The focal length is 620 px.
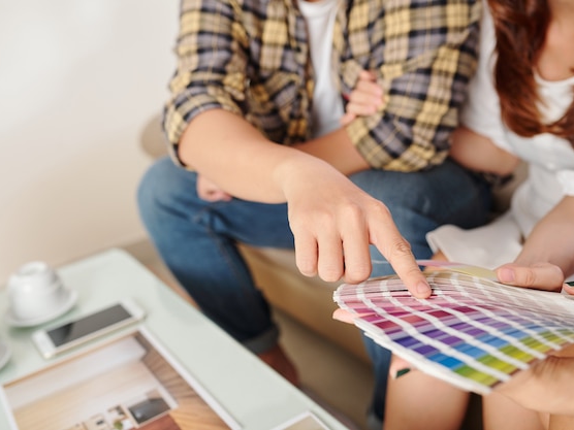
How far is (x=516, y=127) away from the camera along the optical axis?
3.29ft

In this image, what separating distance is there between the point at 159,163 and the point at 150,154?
18.1 inches

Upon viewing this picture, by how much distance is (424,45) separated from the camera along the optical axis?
3.41ft

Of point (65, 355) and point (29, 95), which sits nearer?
point (65, 355)

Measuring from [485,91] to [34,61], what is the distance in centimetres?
141

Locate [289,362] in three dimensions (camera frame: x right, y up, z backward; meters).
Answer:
(0.01, -0.31, -1.31)

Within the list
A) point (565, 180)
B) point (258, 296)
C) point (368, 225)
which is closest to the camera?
point (368, 225)

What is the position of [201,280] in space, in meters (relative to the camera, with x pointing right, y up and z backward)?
(-0.18, -0.14, -1.31)

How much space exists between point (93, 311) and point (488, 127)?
75cm

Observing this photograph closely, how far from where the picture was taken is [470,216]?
107 cm

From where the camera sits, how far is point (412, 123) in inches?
41.3

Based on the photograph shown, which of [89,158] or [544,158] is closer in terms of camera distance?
[544,158]

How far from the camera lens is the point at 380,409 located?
1016 millimetres

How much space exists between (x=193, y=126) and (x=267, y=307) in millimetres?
490

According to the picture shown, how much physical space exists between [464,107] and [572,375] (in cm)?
69

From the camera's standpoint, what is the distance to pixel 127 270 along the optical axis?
1176 millimetres

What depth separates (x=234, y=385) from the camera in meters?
0.79

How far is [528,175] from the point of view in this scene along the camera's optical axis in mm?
1197

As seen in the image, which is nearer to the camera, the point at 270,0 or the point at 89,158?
the point at 270,0

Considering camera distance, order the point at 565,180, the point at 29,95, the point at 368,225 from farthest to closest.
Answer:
the point at 29,95, the point at 565,180, the point at 368,225

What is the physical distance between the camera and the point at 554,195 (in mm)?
994

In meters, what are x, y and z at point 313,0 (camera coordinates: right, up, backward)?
(0.05, 0.40, -1.16)

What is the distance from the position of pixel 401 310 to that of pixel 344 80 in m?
0.70
